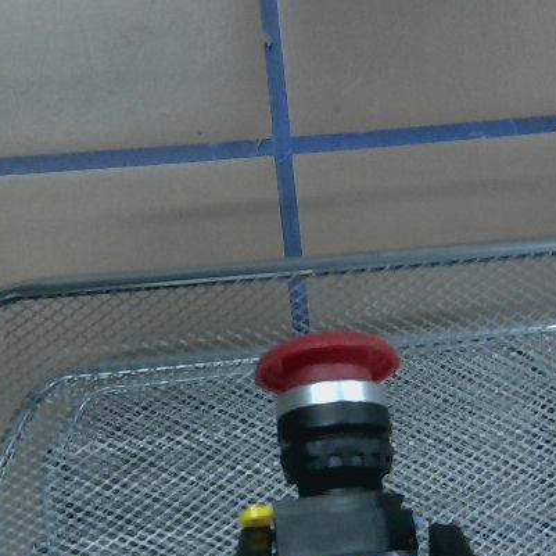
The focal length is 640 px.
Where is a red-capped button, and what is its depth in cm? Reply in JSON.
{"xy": [341, 354], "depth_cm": 16.3}
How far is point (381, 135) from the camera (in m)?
0.369
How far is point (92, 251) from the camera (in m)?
0.355
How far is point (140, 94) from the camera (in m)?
0.357
